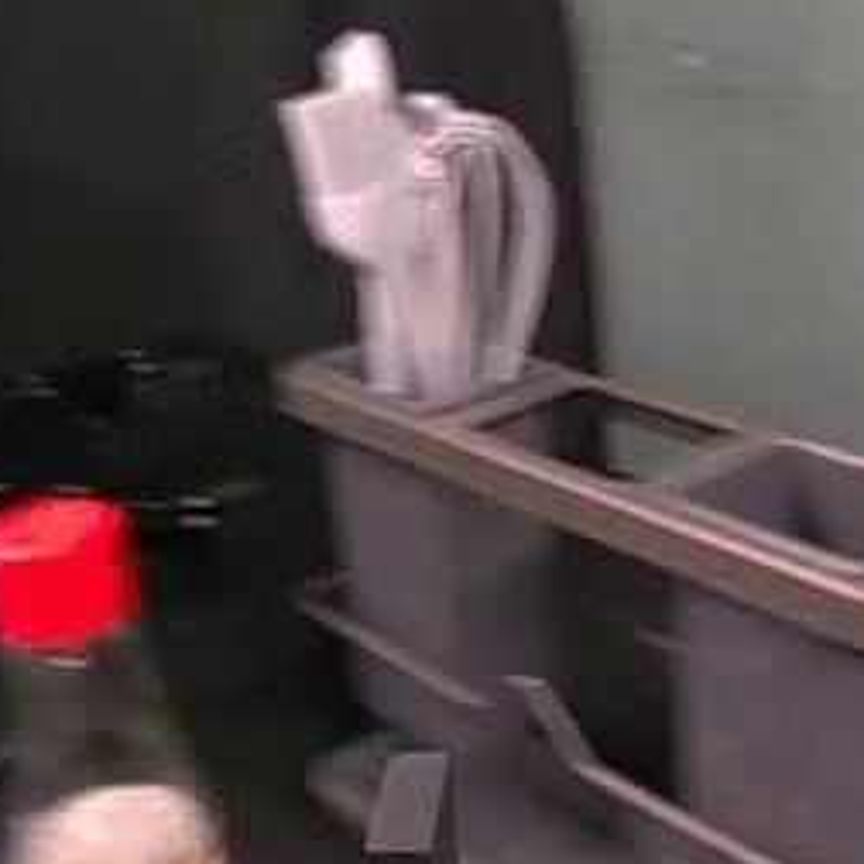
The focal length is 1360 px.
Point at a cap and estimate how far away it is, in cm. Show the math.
Position in the image: (53, 557)
Opposite edges: (43, 498), (62, 644)
Size in pixels = √((62 - 43)² + (644 - 498)²) = 147 px
Physical size ≈ 3.2 cm
Depth = focal length × physical size / size in pixels = 1360 × 3.2 / 147 = 29.6 cm
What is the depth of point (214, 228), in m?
0.988
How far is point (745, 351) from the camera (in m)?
1.043
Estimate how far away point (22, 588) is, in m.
0.286
